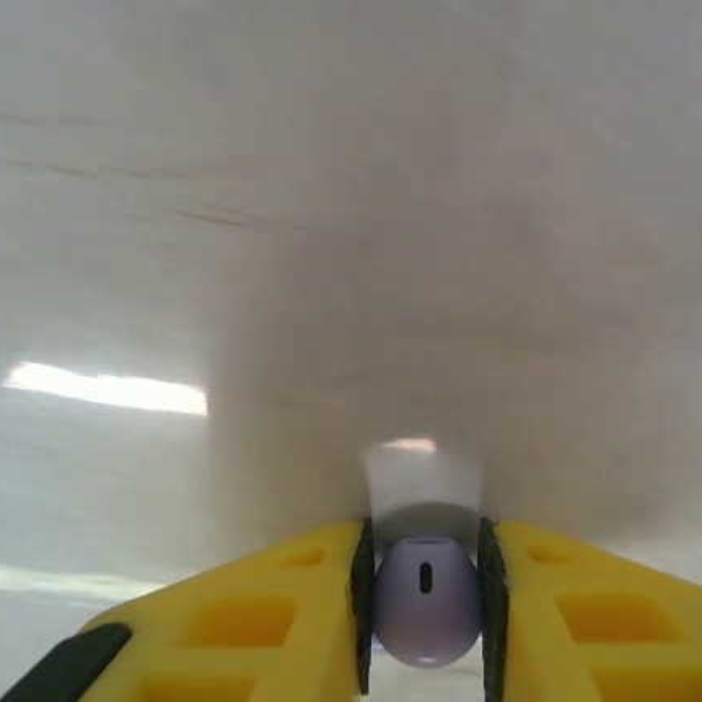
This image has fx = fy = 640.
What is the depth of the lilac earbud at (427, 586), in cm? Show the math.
Physical size ≈ 1.6 cm
Edge pixels: (427, 538), (427, 666)
Apparent size = 666 - 538 = 128 px
Depth = focal length * physical size / apparent size = 640 * 1.6 / 128 = 8.0 cm
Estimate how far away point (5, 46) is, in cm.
6.4
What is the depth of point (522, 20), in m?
0.07
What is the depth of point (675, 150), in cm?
7.2
